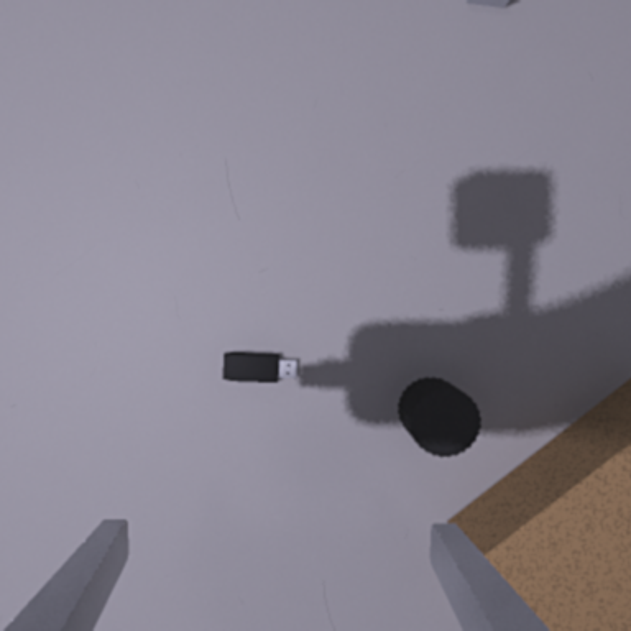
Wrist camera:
Tell me how far the end effector's fingertips are from the box located at (600, 516). (in millimeters) Answer in JSON. -> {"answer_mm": 239}
What vertical jog, in the tool frame, puts the fingertips in line with the plug located at (257, 367)? (in millimeters) Answer in JSON. Count up as positive. -> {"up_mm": 10}
left or right of the gripper, the plug located at (257, 367)? Answer in JSON. -> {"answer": "left"}
